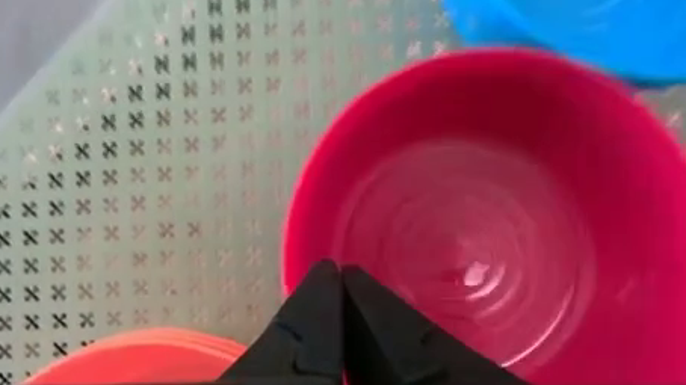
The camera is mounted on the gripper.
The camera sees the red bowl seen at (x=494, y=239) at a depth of 179 mm.
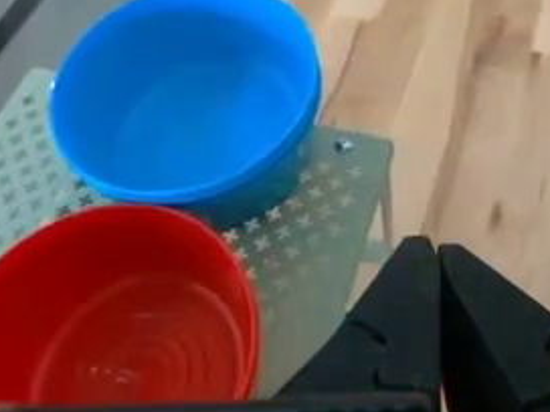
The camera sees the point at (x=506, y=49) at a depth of 512 mm.
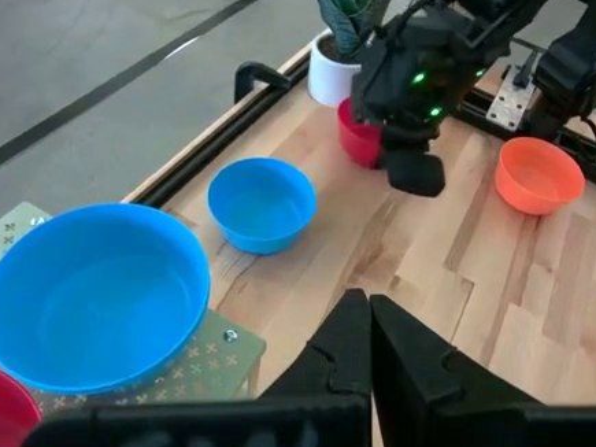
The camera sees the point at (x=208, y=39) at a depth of 2327 mm.
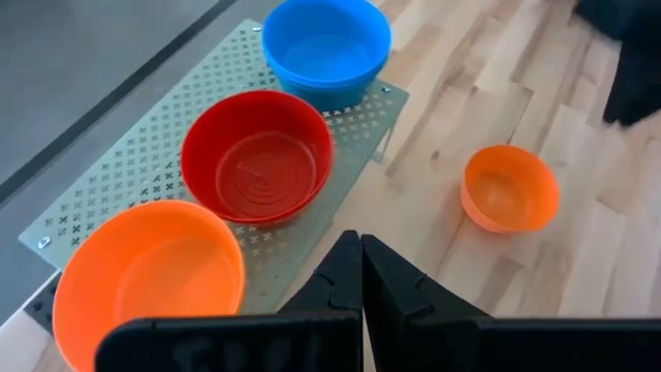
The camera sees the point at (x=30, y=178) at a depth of 1380 mm.
